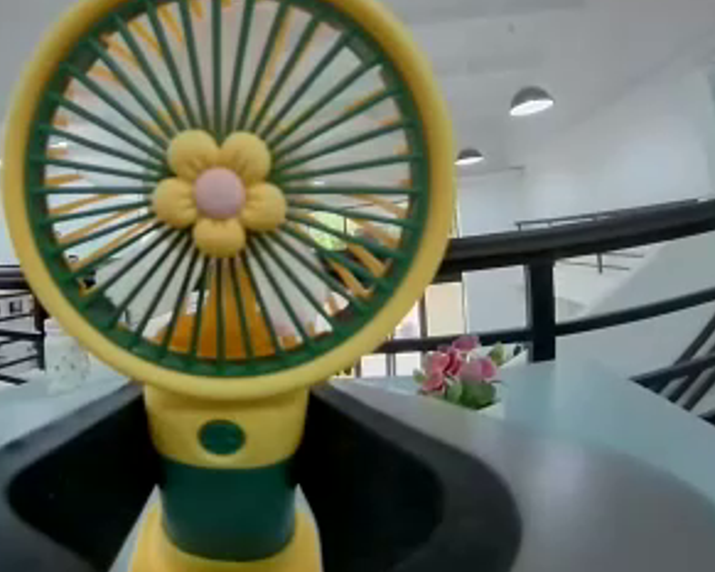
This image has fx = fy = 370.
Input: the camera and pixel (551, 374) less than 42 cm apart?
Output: no
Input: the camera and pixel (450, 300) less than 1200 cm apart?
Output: yes
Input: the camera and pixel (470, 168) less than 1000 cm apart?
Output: yes
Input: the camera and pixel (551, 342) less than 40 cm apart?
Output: no
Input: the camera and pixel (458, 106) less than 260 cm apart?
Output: no
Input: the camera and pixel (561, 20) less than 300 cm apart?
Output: no
